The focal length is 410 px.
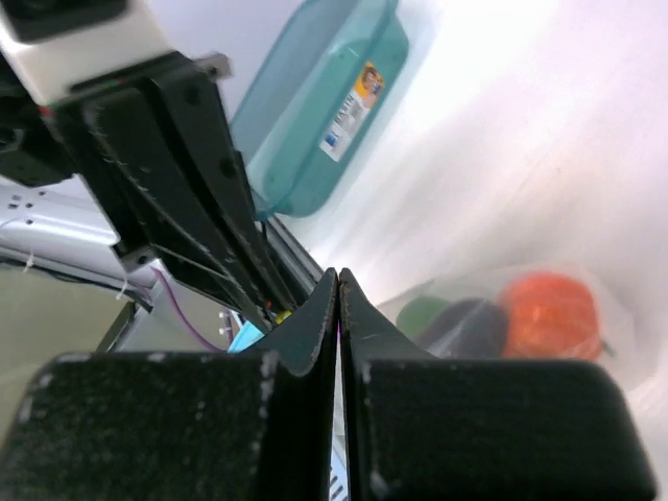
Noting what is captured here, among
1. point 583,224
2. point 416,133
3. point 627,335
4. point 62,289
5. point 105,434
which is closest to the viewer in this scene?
point 105,434

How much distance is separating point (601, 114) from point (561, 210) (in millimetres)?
90

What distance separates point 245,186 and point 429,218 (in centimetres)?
25.3

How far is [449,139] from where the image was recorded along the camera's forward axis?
42.0 cm

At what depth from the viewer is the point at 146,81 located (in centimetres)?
15.7

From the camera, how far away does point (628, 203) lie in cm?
29.3

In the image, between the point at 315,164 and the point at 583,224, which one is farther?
the point at 315,164

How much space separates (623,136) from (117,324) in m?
0.832

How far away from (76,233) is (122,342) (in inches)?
14.80

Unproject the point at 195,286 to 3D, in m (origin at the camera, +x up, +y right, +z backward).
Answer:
(-0.026, -0.070, -0.213)

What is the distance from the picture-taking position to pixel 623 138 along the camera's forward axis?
31.2 centimetres

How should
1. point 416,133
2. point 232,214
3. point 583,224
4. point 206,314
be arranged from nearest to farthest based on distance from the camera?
1. point 232,214
2. point 583,224
3. point 416,133
4. point 206,314

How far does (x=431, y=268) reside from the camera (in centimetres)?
38.2

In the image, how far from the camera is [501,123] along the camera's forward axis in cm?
38.9

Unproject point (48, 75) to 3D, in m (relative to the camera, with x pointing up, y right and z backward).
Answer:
(0.060, -0.105, -0.151)

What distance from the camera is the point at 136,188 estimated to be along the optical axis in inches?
7.22

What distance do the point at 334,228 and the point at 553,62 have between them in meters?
0.284

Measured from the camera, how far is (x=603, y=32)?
359mm

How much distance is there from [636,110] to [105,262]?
30.11 inches

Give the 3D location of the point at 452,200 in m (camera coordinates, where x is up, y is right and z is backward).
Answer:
(0.035, 0.122, -0.392)

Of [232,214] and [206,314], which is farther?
[206,314]

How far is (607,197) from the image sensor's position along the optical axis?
305mm

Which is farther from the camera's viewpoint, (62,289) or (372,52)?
(62,289)
